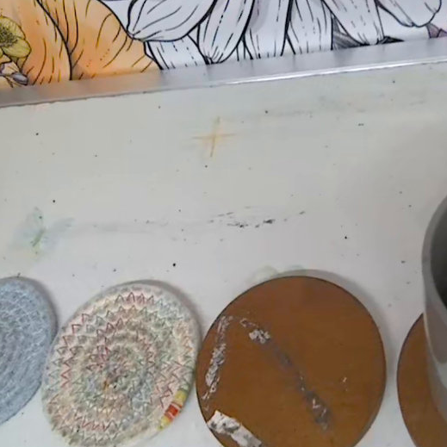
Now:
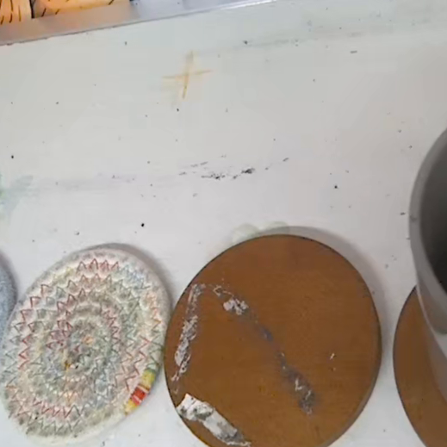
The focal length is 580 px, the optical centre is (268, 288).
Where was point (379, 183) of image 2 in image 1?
[383, 236]
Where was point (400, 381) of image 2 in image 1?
[402, 401]
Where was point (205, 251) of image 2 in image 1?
[231, 288]
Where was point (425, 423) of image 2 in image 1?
[424, 438]
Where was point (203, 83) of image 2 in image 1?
[229, 144]
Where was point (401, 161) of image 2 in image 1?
[402, 217]
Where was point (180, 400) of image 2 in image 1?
[210, 416]
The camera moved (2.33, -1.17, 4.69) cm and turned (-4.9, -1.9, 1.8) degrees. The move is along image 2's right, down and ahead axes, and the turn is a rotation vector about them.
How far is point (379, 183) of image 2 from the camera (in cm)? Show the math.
In image 1: (383, 236)
Lens distortion: small, but non-square pixels can throw off triangulation
Depth by eye ≈ 31.2 cm
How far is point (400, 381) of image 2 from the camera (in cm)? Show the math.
In image 1: (402, 401)
Lens distortion: small, but non-square pixels can throw off triangulation
Depth by eye ≈ 26.0 cm
